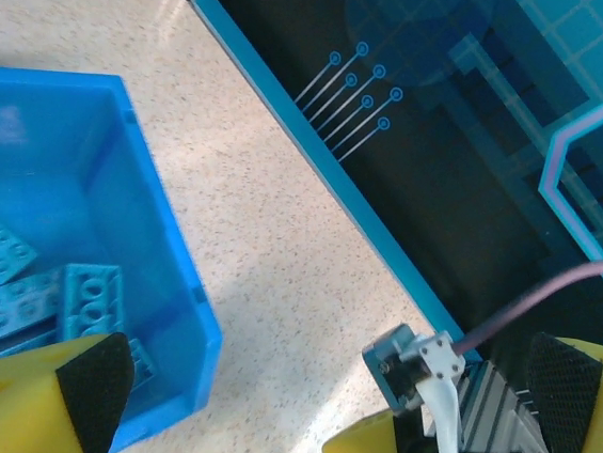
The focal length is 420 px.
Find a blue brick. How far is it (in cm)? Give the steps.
Pixel: (19, 305)
Edges: (14, 282), (29, 326)
Size in the image = √((29 - 14)² + (326 - 282)²) = 46 px
Actual size ≈ 3.2 cm
Distance from the camera = focal length × actual size / size in the image = 420 × 3.2 / 46 = 29.2 cm
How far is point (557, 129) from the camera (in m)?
0.449
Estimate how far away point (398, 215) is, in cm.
59.6
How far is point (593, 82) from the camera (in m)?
0.415
